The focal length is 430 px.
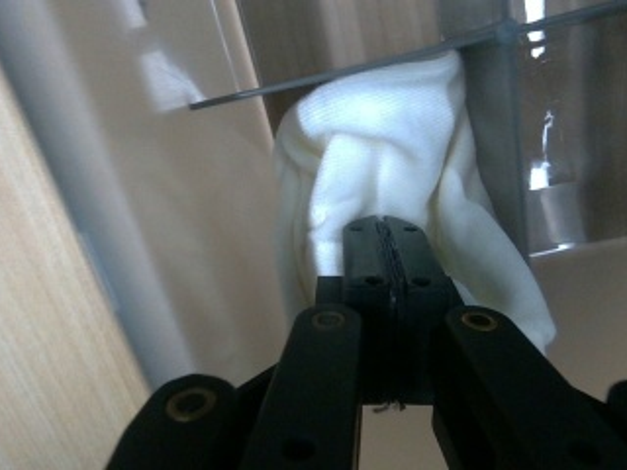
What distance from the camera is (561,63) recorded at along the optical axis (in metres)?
0.116

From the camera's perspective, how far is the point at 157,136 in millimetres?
132

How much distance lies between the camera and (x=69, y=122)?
13.3cm

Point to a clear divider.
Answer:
(492, 116)

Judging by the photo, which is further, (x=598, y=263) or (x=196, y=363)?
(x=196, y=363)

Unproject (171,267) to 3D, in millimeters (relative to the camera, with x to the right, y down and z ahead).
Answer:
(-48, 11, 148)

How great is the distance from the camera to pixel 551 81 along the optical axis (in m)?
0.118

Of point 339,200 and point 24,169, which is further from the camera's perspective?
point 24,169

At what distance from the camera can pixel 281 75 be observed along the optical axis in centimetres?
12.3

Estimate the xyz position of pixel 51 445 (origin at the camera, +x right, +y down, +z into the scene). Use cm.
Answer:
(-10.9, 8.8, 18.2)

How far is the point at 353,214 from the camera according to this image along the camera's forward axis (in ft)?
0.336

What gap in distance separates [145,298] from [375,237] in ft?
0.316

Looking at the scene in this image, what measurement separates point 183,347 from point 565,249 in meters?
0.139

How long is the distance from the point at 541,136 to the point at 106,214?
139 mm

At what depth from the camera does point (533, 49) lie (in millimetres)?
116

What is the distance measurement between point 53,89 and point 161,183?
0.132ft

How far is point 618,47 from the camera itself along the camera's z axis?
0.114 meters

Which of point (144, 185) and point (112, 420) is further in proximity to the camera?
point (112, 420)
